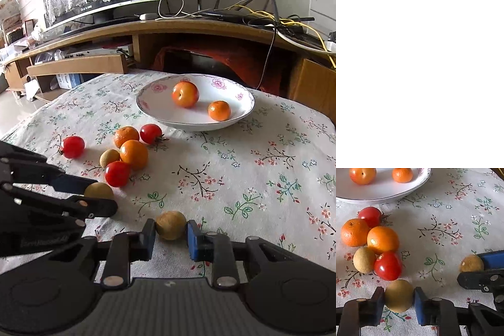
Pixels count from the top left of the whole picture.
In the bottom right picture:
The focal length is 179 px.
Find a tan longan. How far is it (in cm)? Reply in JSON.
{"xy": [399, 298], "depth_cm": 13.8}
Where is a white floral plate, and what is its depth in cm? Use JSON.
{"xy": [343, 190], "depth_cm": 26.5}
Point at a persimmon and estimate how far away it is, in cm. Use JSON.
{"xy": [362, 171], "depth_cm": 25.3}
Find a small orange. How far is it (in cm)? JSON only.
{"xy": [402, 173], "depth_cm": 26.2}
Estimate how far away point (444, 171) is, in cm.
31.8
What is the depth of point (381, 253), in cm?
18.2
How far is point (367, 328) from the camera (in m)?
0.150
